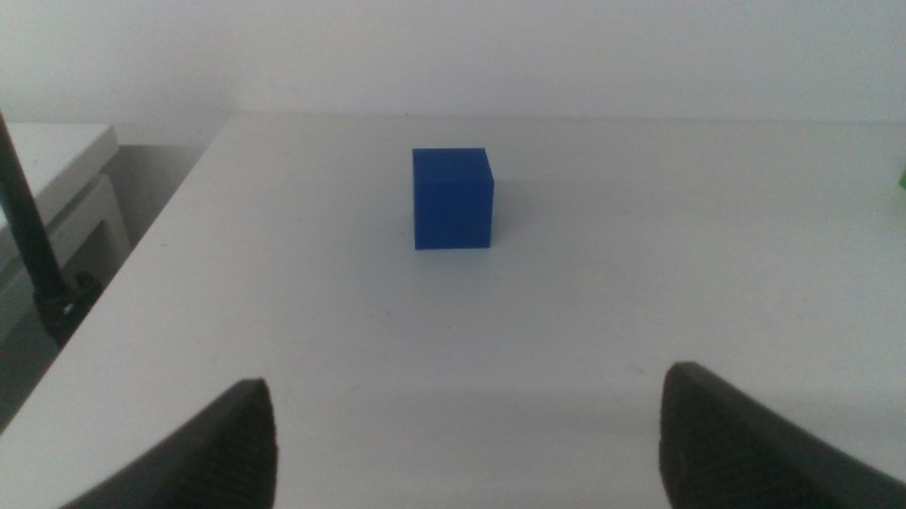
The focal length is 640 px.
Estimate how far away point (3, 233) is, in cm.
43.3
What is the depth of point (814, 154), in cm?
56.4
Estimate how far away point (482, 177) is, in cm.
40.8
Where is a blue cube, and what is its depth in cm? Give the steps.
Position in the image: (453, 198)
Endpoints: (452, 149), (454, 248)
Apparent size = √((454 - 452)² + (248 - 149)²) = 99 px
Actual size ≈ 6.7 cm
Distance = focal length · actual size / apparent size = 640 · 6.7 / 99 = 43.3 cm
